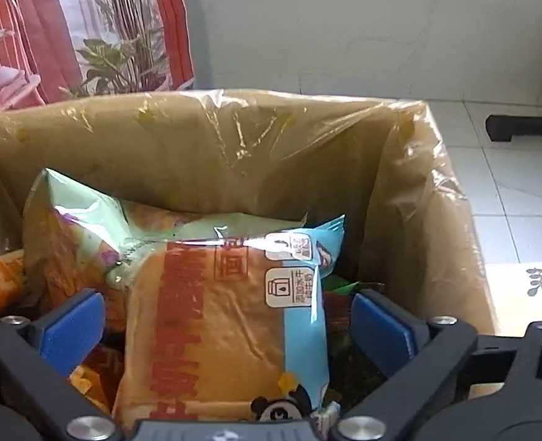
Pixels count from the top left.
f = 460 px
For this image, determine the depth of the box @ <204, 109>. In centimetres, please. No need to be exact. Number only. 25
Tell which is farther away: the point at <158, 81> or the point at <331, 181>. point at <158, 81>
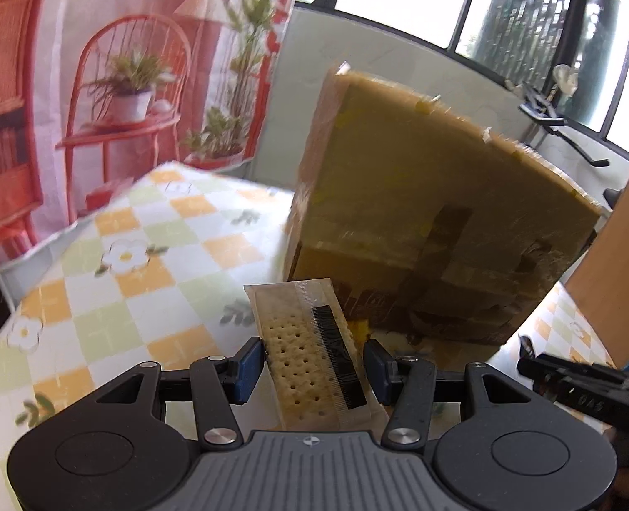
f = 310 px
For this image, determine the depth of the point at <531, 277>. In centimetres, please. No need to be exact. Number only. 27
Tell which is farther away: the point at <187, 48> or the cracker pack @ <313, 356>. point at <187, 48>
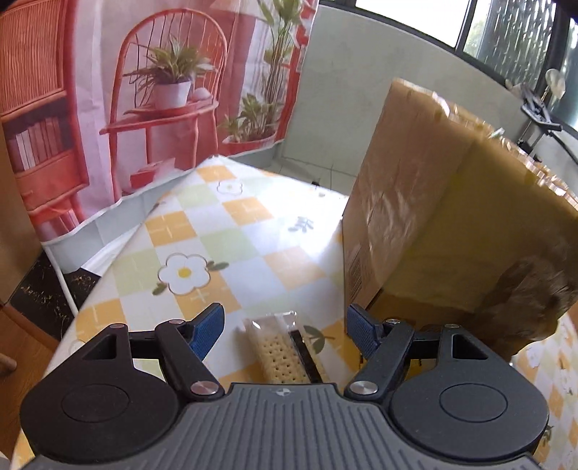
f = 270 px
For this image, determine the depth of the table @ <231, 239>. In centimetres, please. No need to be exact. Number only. 32
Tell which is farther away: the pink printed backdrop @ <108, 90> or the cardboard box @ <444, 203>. pink printed backdrop
